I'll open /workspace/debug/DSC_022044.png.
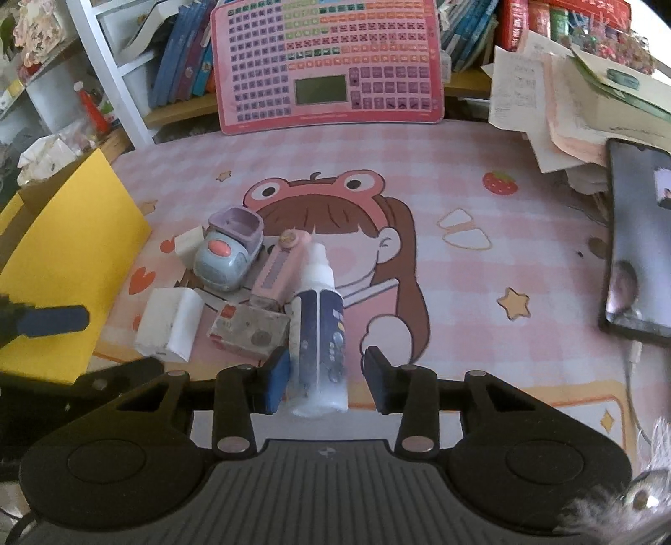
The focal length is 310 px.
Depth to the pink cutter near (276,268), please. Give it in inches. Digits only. 8.9
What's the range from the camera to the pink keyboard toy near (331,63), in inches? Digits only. 13.2
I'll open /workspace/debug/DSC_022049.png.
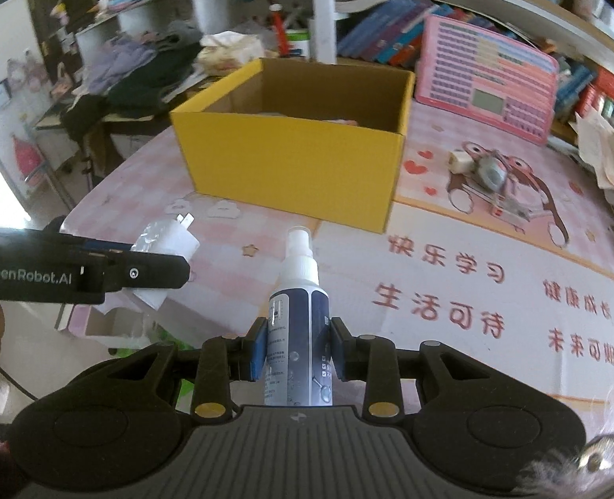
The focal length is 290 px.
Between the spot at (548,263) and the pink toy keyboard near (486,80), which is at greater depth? pink toy keyboard near (486,80)
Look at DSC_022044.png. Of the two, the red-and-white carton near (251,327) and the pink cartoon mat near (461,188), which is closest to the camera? red-and-white carton
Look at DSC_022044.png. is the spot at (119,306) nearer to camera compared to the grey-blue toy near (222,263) No
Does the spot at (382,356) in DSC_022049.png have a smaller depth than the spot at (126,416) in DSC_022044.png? No
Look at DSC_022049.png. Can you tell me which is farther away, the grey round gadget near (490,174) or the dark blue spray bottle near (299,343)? grey round gadget
